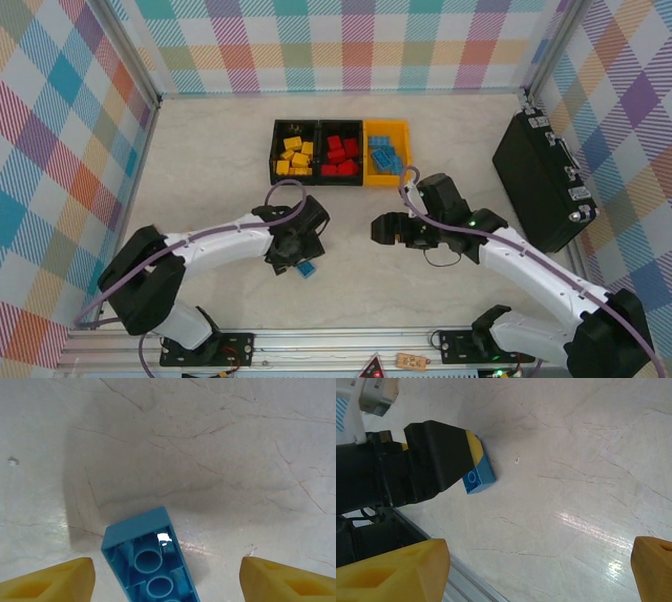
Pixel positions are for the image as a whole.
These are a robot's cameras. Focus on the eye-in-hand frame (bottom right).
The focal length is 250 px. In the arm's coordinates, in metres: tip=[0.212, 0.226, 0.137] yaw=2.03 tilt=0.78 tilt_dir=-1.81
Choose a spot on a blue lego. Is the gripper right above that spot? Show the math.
Blue lego: pixel (480, 475)
Going straight down, the gripper lands at: (637, 503)
Error right in the image ≈ -0.162 m
Error up in the image ≈ 0.019 m
Image right, in the arm's axes = (cos(yaw), sin(yaw)) = (cos(2.03), sin(2.03)) = (-0.443, 0.896)
Image up, in the arm's axes = (-sin(yaw), cos(yaw)) = (-0.896, -0.443)
Move = error right · image right + error up · image up = -0.162 · (-0.443, 0.896) + 0.019 · (-0.896, -0.443) = (0.055, -0.154) m
Target = tip + move = (0.212, 0.226) + (0.055, -0.154) = (0.267, 0.072) m
Length of the move = √(0.055² + (-0.154)²) = 0.164 m
Lined up (within 0.02 m)? 0.164 ≥ 0.02, so no
